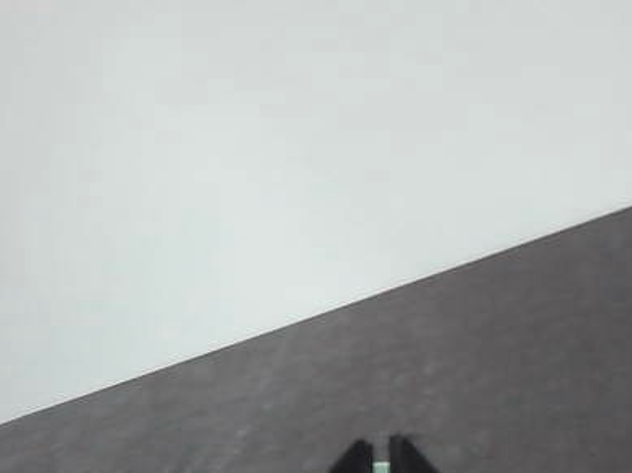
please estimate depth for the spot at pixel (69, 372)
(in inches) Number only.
34.5
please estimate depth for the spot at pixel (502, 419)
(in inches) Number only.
18.5
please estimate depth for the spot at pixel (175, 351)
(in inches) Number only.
33.2
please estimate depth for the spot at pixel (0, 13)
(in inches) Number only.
29.6
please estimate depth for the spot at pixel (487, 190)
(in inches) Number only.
28.5
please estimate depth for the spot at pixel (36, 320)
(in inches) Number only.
33.9
